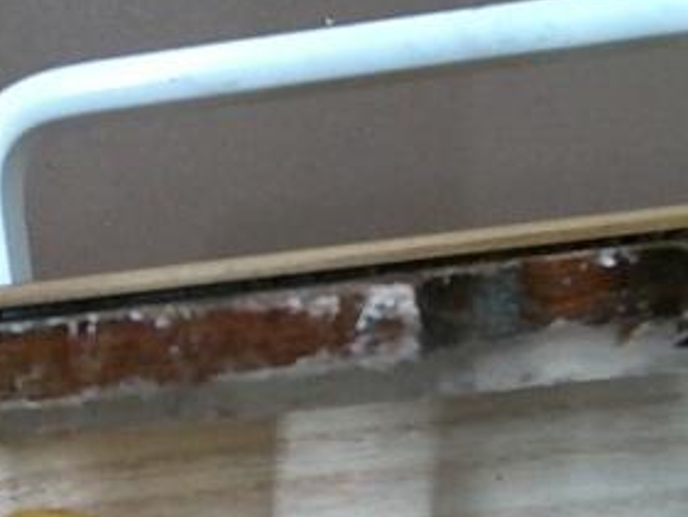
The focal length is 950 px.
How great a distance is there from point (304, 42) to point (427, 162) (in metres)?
0.15

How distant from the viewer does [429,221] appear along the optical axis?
286 millimetres

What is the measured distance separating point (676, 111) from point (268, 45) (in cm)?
18.4

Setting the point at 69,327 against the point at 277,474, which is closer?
the point at 69,327

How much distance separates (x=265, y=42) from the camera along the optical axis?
0.14 meters

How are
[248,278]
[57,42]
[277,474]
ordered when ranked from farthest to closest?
[57,42] → [277,474] → [248,278]

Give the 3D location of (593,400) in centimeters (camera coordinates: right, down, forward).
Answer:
(4.4, 2.6, 17.5)

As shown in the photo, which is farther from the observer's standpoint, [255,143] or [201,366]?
[255,143]

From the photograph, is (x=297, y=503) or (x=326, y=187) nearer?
(x=297, y=503)

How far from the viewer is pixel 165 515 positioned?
0.17 m

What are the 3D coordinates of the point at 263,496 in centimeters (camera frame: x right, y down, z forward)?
(-1.5, 4.4, 17.3)

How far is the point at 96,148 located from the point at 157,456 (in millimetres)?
131

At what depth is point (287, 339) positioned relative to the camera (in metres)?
0.10

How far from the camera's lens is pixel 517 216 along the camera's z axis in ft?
0.94

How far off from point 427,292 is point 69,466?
93mm

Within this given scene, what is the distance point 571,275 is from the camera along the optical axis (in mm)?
119

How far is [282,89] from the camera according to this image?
0.453ft

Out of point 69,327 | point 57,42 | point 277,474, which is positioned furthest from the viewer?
point 57,42

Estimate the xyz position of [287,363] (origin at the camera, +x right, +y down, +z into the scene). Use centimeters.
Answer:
(-0.6, 1.1, 10.3)

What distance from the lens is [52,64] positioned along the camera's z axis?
0.27m

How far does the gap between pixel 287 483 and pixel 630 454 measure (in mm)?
63

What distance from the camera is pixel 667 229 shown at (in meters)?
0.13
